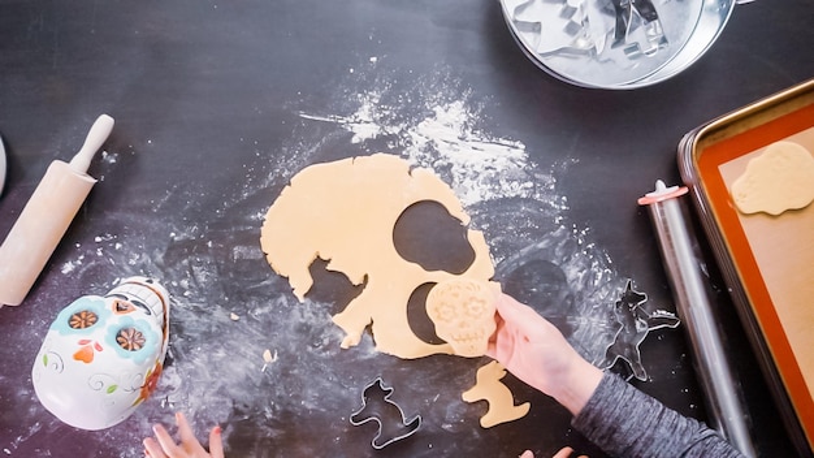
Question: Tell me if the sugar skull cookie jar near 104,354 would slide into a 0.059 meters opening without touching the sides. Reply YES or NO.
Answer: NO

